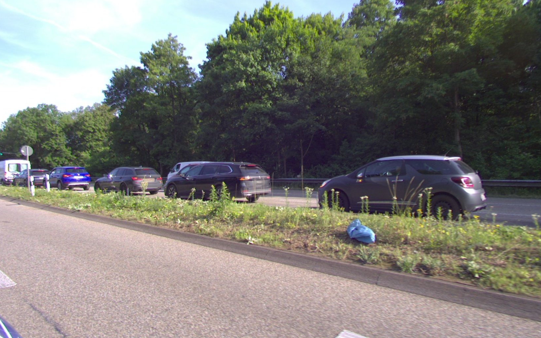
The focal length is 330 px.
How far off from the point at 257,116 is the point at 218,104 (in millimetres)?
4129

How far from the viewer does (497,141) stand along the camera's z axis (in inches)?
789

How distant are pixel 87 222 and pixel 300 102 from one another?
725 inches

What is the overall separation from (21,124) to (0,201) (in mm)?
62141

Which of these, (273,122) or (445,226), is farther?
(273,122)

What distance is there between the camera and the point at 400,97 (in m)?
20.7

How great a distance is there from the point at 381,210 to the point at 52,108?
81038 mm

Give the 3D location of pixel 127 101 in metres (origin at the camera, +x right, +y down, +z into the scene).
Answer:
(-16.66, -7.59, 38.04)

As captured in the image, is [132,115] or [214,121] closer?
[214,121]

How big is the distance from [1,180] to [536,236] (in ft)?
127

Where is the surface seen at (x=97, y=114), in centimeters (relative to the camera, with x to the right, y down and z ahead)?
(-3490, -1074, 6601)

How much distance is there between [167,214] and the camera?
942 cm

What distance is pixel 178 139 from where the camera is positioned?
3771cm

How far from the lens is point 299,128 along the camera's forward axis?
24.1 meters

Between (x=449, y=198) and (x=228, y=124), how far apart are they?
73.9 ft

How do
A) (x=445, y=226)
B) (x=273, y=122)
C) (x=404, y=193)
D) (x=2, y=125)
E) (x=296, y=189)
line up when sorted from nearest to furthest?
1. (x=445, y=226)
2. (x=404, y=193)
3. (x=296, y=189)
4. (x=273, y=122)
5. (x=2, y=125)

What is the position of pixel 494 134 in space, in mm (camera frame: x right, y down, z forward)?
(13769, -2068, 20360)

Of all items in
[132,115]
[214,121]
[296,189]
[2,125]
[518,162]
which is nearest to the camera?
[518,162]

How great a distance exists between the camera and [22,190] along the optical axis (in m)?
21.1

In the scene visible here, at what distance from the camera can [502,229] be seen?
5.02m

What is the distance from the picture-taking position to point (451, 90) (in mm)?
18459

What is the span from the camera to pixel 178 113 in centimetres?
3822
